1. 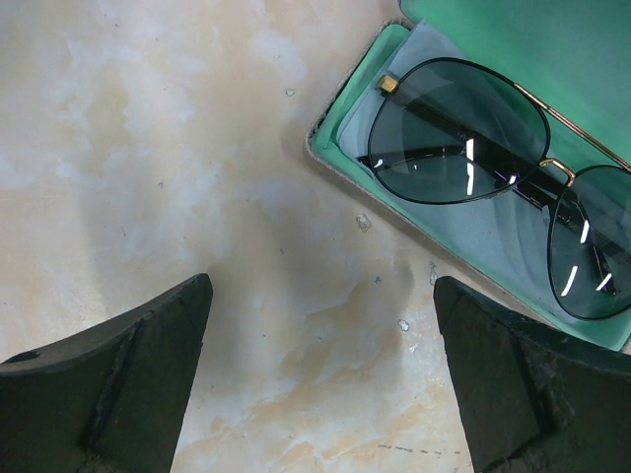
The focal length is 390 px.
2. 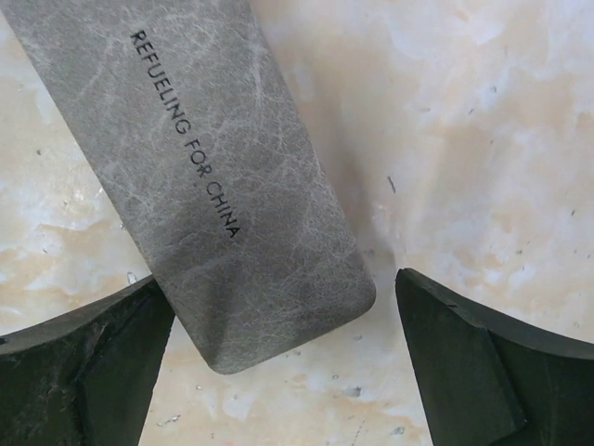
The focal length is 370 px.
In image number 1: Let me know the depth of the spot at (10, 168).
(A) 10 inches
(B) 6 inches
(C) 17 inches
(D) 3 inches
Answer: (B) 6 inches
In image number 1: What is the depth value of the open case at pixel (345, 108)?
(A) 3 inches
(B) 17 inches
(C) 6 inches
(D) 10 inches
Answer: (C) 6 inches
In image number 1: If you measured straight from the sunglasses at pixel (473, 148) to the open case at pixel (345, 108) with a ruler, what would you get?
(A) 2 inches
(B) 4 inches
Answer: (A) 2 inches
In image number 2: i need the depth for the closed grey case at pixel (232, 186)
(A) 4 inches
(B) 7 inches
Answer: (A) 4 inches
